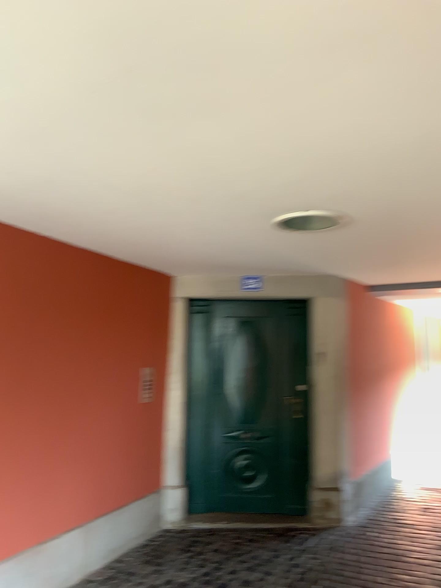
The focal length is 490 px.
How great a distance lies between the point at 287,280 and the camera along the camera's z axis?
420 cm

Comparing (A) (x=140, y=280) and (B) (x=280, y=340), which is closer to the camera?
(A) (x=140, y=280)

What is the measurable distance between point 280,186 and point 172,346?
2448 millimetres

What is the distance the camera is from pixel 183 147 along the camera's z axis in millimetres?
1688

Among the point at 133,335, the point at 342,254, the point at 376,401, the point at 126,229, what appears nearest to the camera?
the point at 126,229

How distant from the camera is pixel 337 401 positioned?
413 centimetres

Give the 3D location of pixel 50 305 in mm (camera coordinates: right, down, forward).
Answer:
(-1029, 79, 2963)

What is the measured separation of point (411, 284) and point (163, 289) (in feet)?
7.93

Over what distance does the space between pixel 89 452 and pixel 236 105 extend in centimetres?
258

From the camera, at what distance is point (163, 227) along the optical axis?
107 inches

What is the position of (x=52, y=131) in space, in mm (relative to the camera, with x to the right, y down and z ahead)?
(-534, -511, 1559)

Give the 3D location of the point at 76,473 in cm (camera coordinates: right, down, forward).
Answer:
(-92, 114, 310)

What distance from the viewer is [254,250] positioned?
3264 millimetres

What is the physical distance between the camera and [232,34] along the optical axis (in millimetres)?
1102

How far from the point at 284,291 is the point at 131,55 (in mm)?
3326

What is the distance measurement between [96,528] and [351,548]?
5.86ft

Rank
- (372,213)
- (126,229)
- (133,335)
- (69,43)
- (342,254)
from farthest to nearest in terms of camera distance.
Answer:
(133,335), (342,254), (126,229), (372,213), (69,43)

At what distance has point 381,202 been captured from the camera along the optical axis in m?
2.27

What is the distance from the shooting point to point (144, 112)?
1.45 meters

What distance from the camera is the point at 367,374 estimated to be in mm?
4672

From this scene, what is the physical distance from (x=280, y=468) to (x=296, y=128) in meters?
3.39

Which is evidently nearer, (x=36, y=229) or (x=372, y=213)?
(x=372, y=213)

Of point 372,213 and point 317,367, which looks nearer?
point 372,213
